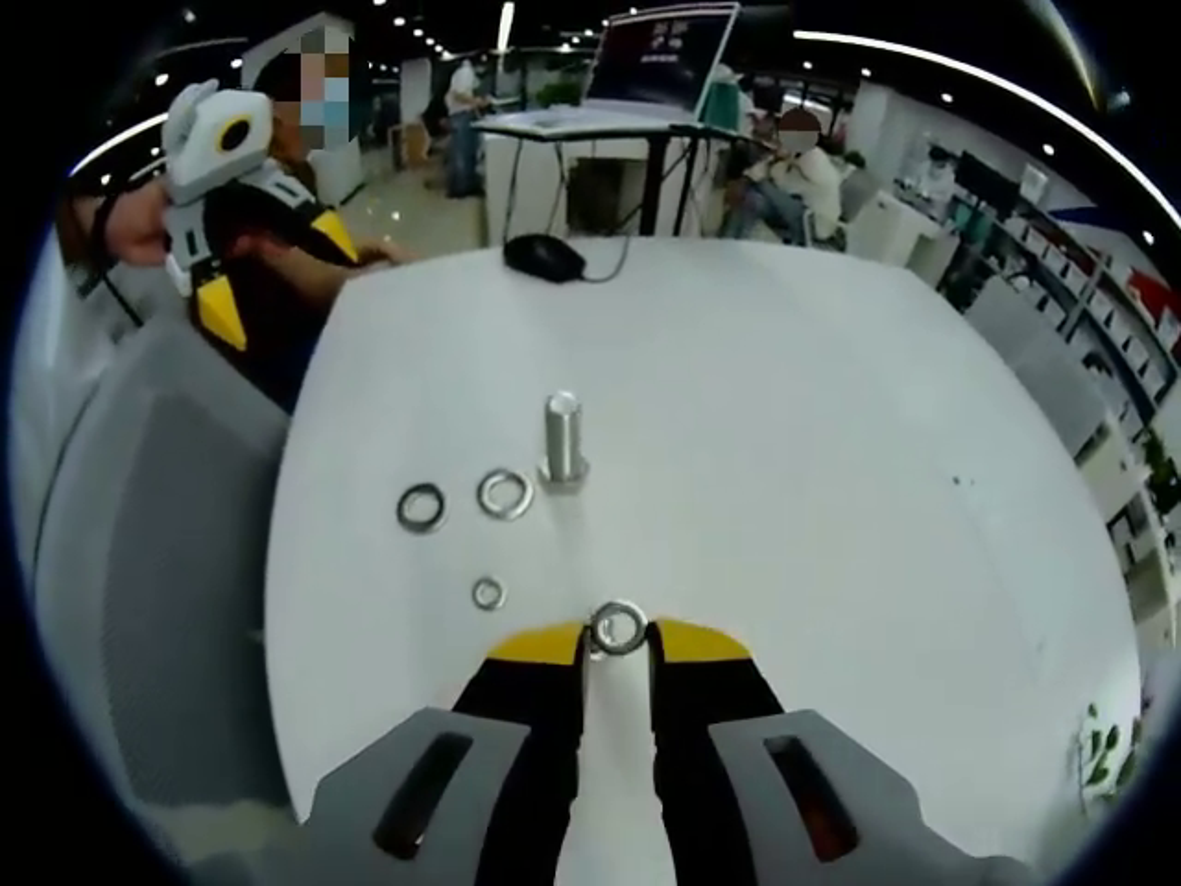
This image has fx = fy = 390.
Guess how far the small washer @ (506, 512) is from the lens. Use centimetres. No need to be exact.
~23 cm.
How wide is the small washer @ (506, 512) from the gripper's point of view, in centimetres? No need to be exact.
~3 cm.
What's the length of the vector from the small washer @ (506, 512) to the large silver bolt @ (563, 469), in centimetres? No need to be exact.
~4 cm.
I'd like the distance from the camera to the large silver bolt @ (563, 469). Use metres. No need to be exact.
~0.23 m.
